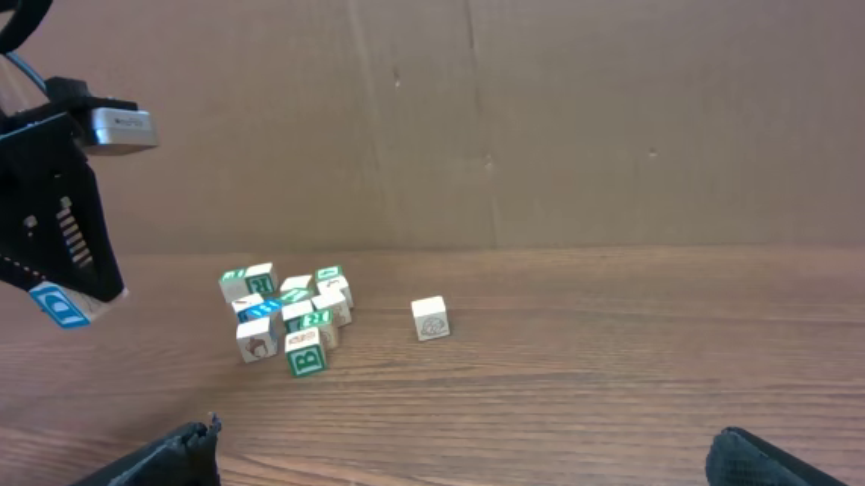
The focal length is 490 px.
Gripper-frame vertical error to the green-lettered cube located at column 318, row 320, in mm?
Down: 170 mm.

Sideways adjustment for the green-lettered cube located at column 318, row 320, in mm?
Left: 153 mm.

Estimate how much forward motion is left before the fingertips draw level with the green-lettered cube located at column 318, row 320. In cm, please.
Approximately 33.9 cm.

